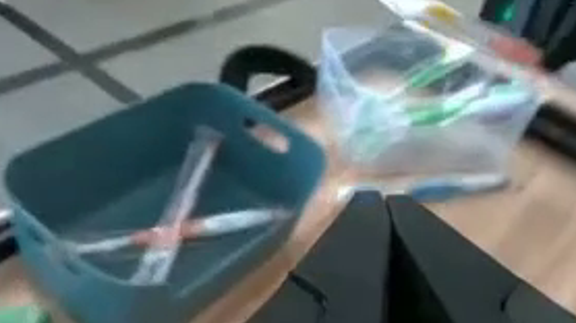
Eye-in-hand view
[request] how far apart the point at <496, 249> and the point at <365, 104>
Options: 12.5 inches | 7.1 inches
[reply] 7.1 inches
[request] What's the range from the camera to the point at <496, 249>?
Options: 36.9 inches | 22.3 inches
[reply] 22.3 inches
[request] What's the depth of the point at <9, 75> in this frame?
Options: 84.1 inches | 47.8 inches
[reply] 84.1 inches
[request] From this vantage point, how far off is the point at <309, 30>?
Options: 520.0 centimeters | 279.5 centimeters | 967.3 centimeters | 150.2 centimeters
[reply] 279.5 centimeters
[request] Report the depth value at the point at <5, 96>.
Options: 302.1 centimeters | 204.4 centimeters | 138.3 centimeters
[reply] 204.4 centimeters
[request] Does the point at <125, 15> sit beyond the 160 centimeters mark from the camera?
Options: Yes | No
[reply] Yes
